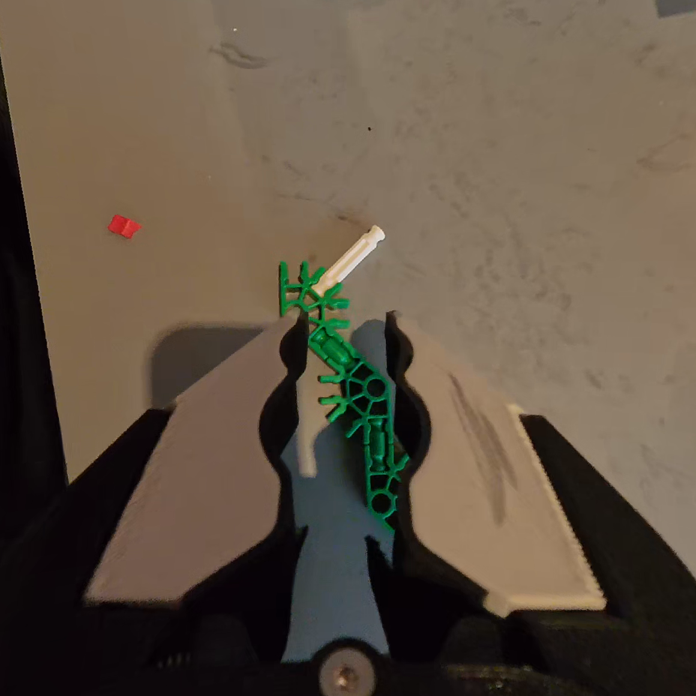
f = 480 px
<question>Point (659,47) and point (309,385): which is further from the camera?</question>
<answer>Between point (659,47) and point (309,385), the one lying at greater depth is point (659,47).</answer>
<question>How much larger is the depth of point (268,237) than that of point (283,327)? (in millimetres)</question>
<answer>The offset in depth of point (268,237) relative to point (283,327) is 56 mm.</answer>
<question>Say the depth of point (404,617). (in millimetres)</question>
<answer>Point (404,617) lies at roughly 153 mm from the camera.</answer>
<question>From the viewpoint of this shot, is point (646,177) under 140 mm away? (yes/no)</question>
<answer>no</answer>
<question>distance from camera to point (136,446)? (in millimetres)</question>
<answer>Point (136,446) appears at a camera distance of 86 mm.</answer>
